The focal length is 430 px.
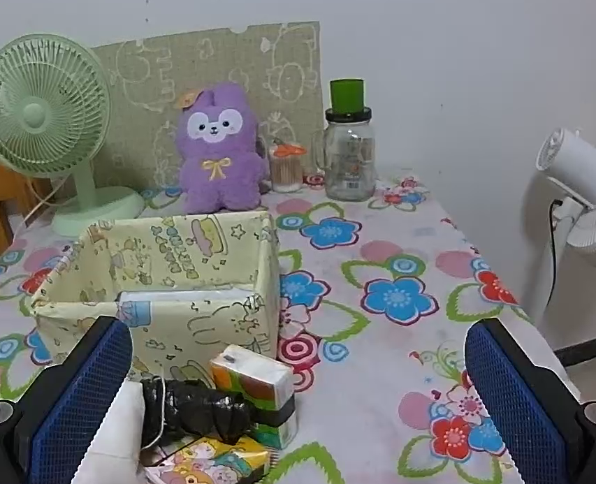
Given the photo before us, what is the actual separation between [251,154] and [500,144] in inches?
20.12

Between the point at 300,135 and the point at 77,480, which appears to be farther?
the point at 300,135

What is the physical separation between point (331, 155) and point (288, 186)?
0.106 m

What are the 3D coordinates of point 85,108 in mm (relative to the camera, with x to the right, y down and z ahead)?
(-297, -180, 528)

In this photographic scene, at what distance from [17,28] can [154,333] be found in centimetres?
71.7

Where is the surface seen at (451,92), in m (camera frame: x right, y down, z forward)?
(0.295, -0.280, 0.749)

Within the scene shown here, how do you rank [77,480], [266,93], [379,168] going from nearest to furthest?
[77,480] < [266,93] < [379,168]

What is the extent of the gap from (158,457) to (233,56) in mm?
642

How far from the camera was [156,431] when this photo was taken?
27.1 cm

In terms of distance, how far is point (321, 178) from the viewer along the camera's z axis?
30.44 inches

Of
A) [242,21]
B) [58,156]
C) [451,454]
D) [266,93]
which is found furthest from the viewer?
[266,93]

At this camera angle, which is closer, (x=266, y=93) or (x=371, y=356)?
(x=371, y=356)

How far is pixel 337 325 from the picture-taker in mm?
419

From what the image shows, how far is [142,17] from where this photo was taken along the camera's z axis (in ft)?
2.140

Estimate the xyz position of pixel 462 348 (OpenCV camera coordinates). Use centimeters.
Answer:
(15.1, 10.1, 37.1)

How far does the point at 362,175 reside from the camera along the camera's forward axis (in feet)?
2.178

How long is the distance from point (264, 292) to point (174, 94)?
544 millimetres

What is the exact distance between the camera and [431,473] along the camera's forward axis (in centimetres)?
26.3

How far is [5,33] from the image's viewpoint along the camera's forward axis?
62.8 centimetres

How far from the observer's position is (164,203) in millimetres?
736

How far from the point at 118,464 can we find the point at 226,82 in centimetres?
64.6

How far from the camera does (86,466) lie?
229mm

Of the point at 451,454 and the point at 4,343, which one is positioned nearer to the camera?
the point at 451,454
